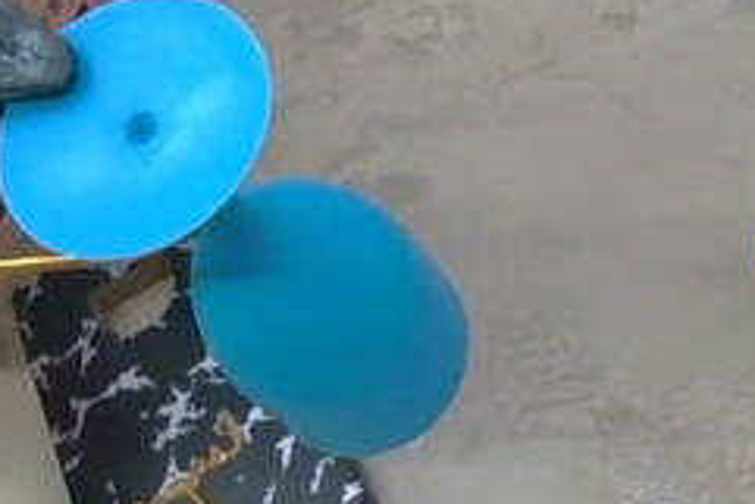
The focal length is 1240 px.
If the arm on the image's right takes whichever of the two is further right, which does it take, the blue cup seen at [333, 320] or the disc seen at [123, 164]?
The blue cup
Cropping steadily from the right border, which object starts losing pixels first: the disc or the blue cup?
The blue cup
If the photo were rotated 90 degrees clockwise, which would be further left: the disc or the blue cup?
The blue cup
